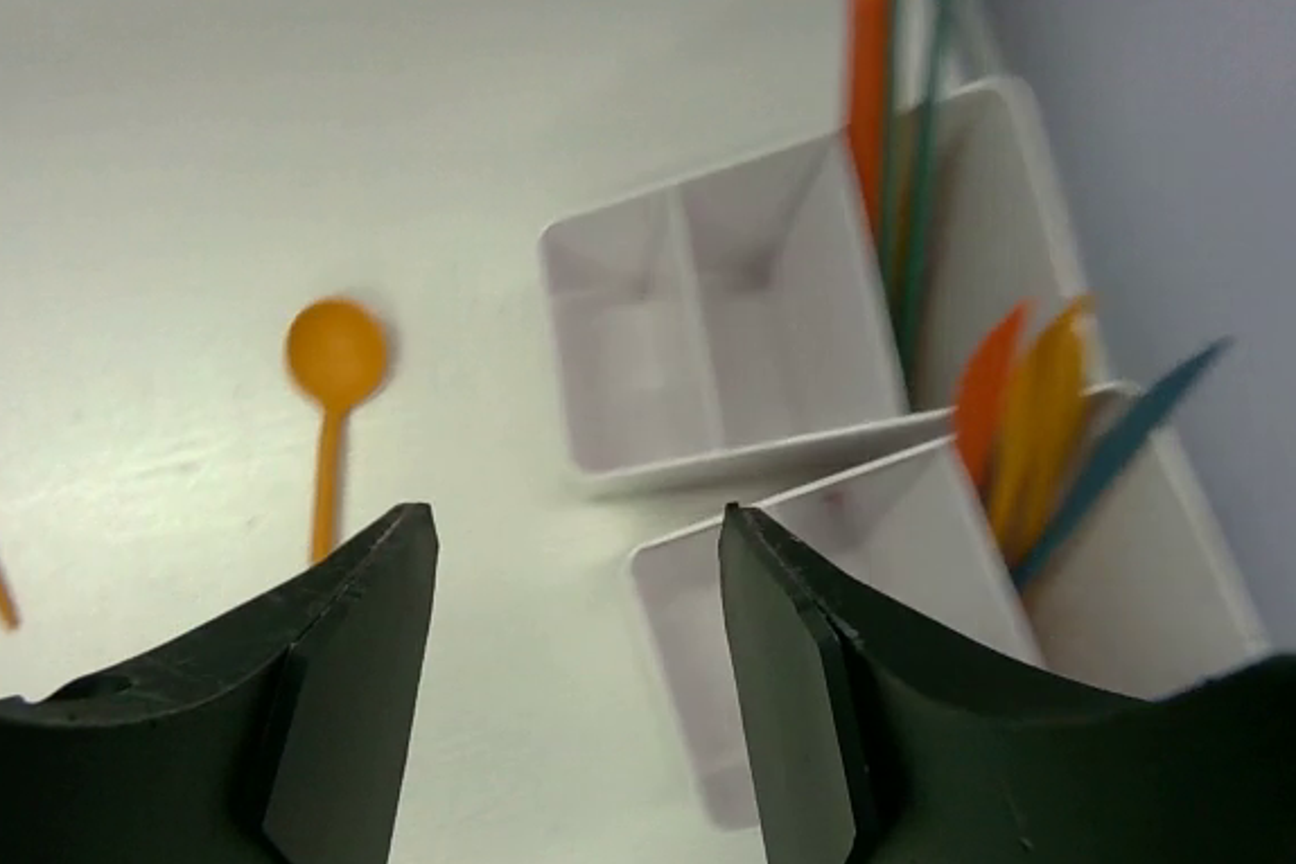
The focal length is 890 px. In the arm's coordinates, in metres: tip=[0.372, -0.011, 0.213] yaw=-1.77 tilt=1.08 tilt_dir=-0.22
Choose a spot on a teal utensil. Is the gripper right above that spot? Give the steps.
Teal utensil: pixel (1114, 450)
Where the gripper would land: (566, 572)
Error right in the picture ~ 0.149 m
Error up in the picture ~ 0.028 m
Picture right, in the arm's axes = (cos(yaw), sin(yaw)) = (cos(-1.77), sin(-1.77)) = (-0.198, -0.980)
Picture up, in the arm's axes = (-sin(yaw), cos(yaw)) = (0.980, -0.198)
Move = error right * picture right + error up * picture up = 0.149 * (-0.198, -0.980) + 0.028 * (0.980, -0.198) = (-0.002, -0.152) m
Target = tip + move = (0.372, -0.011) + (-0.002, -0.152) = (0.370, -0.163) m
Length of the move = sqrt((-0.002)**2 + (-0.152)**2) = 0.152 m
Lined up (within 0.02 m)? 0.152 >= 0.02, so no
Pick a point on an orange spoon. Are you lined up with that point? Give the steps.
Orange spoon: pixel (337, 341)
Where the gripper would land: (566, 572)
Error right in the picture ~ -0.093 m
Error up in the picture ~ 0.092 m
Picture right, in the arm's axes = (cos(yaw), sin(yaw)) = (cos(-1.77), sin(-1.77)) = (-0.198, -0.980)
Picture up, in the arm's axes = (-sin(yaw), cos(yaw)) = (0.980, -0.198)
Move = error right * picture right + error up * picture up = -0.093 * (-0.198, -0.980) + 0.092 * (0.980, -0.198) = (0.109, 0.073) m
Target = tip + move = (0.372, -0.011) + (0.109, 0.073) = (0.481, 0.062) m
Length of the move = sqrt(0.109**2 + 0.073**2) = 0.131 m
Lined up (within 0.02 m)? 0.131 >= 0.02, so no
